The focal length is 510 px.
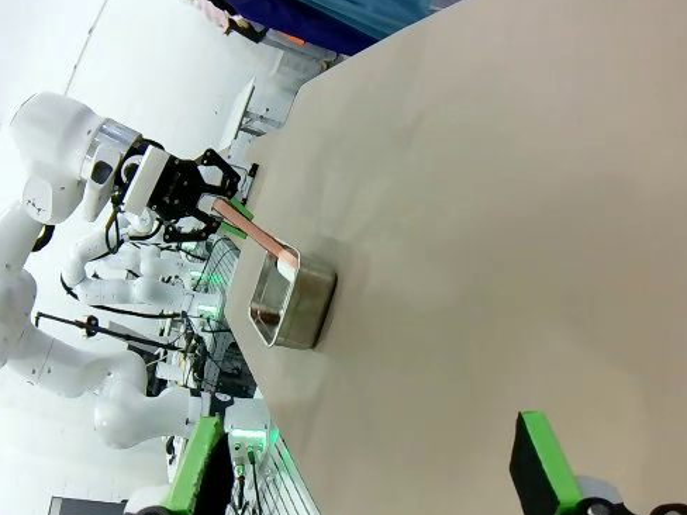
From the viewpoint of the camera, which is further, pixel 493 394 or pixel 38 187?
pixel 38 187

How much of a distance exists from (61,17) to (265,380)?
5.09 meters

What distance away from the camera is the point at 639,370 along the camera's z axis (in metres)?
0.23

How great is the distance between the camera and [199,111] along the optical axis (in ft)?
16.39

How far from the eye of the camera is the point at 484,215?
0.40 meters

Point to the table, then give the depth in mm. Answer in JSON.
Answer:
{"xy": [565, 199], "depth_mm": 320}

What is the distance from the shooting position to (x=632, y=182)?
0.27 m

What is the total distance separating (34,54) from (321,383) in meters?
5.16

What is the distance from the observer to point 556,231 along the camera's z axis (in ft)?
1.05

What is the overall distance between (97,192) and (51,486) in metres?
3.99

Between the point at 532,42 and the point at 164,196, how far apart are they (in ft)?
1.48

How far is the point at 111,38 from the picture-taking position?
4472 millimetres

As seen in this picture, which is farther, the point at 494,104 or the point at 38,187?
the point at 38,187

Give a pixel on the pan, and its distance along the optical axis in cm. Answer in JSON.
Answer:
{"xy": [299, 303], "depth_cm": 60.6}

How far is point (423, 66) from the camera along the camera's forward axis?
595 mm

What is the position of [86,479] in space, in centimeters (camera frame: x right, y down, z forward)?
(-219.6, 180.3, 363.0)

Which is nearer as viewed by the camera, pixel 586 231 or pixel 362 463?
pixel 586 231

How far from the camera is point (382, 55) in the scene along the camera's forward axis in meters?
0.74

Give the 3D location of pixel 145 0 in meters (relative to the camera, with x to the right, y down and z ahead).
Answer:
(-2.061, -2.656, 4.547)
